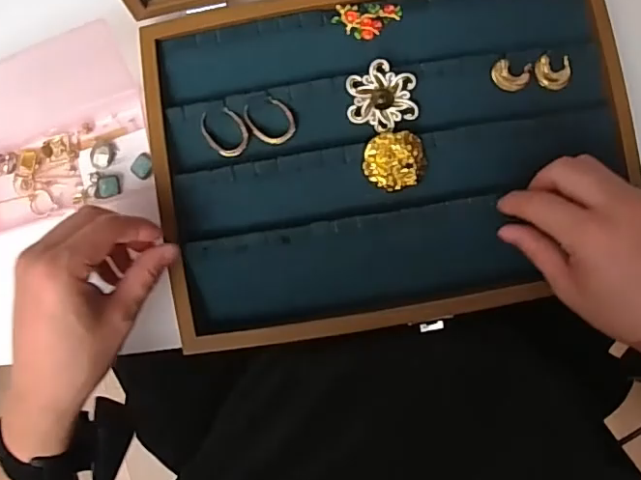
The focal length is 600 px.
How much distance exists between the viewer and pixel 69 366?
32.3 cm

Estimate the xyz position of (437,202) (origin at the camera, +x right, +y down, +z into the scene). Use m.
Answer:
(0.081, -0.026, 0.409)

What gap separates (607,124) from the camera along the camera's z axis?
398 mm

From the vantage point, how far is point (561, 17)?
39.9 cm

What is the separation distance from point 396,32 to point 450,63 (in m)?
0.046

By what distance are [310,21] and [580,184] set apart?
0.223m

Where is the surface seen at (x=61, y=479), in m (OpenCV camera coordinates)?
(-0.173, 0.161, 0.345)

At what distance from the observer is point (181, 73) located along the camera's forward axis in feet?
1.382

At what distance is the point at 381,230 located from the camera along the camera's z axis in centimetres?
41.6

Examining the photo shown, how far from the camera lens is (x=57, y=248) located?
32.4cm

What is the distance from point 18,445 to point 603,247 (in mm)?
374

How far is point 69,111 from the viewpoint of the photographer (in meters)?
0.444

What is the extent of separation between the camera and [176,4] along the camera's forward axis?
1.313 feet

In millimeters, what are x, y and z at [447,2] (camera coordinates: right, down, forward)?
(93, -177, 410)

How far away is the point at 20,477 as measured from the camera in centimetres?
32.6
